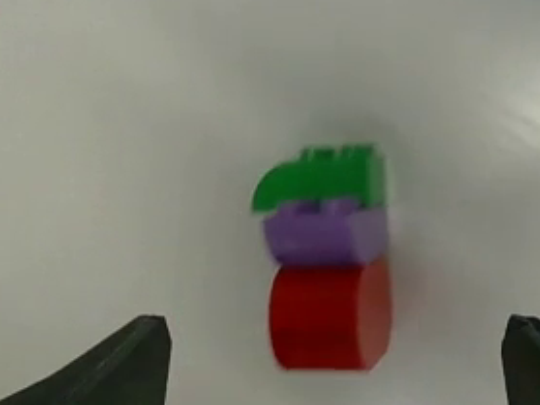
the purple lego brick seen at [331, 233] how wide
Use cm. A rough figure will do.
Approximately 2 centimeters.
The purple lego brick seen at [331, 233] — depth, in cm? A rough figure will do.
26 centimeters from the camera.
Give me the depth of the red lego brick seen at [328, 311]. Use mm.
261 millimeters.
